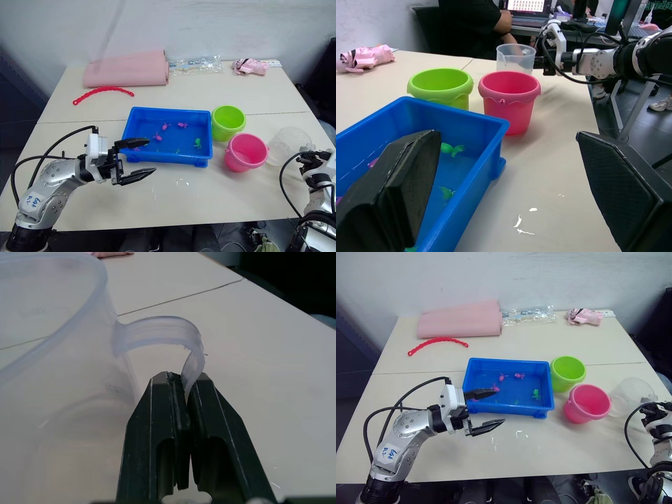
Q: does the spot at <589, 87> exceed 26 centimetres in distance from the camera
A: yes
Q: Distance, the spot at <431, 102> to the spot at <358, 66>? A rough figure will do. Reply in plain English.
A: The distance from the spot at <431, 102> to the spot at <358, 66> is 45 centimetres.
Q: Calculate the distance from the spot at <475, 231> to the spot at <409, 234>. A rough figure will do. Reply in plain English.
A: Straight-line distance, the spot at <475, 231> to the spot at <409, 234>: 20 centimetres.
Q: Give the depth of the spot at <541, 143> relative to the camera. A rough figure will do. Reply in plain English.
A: In this image, the depth of the spot at <541, 143> is roughly 39 centimetres.
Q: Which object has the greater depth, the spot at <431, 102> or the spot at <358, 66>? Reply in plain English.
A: When the spot at <431, 102> and the spot at <358, 66> are compared by camera distance, the farther is the spot at <358, 66>.
